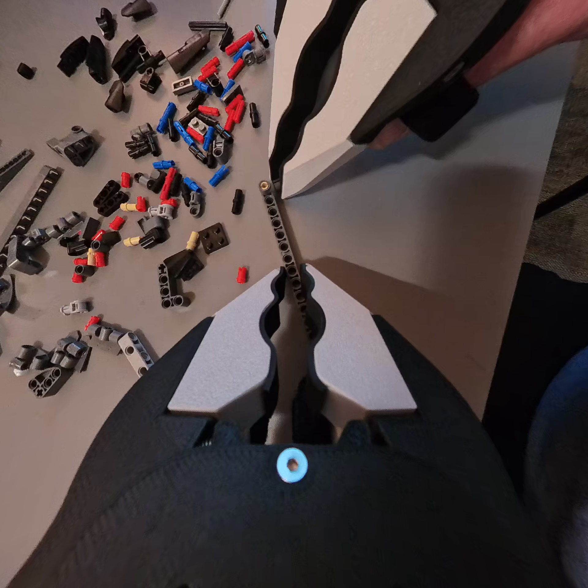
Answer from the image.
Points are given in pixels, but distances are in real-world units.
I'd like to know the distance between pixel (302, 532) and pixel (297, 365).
Approximately 10.5 cm
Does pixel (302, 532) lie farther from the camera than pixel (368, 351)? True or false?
False
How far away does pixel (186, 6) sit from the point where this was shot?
Approximately 19.8 cm
